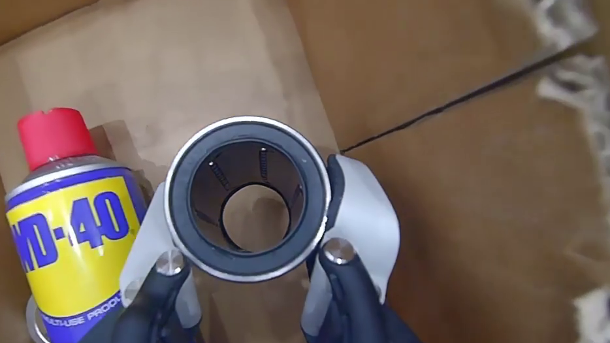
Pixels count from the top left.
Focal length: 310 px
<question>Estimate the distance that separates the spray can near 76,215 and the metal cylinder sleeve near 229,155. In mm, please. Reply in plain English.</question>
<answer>The distance from the spray can near 76,215 to the metal cylinder sleeve near 229,155 is 83 millimetres.</answer>
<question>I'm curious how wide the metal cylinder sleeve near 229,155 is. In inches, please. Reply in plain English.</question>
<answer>The width of the metal cylinder sleeve near 229,155 is 1.9 inches.</answer>
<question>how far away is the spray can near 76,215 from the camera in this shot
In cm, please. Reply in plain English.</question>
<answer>The spray can near 76,215 is at a depth of 13.7 centimetres.</answer>
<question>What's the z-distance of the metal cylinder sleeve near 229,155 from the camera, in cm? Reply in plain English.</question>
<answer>From the viewpoint of this photo, the metal cylinder sleeve near 229,155 is 10.2 centimetres away.</answer>
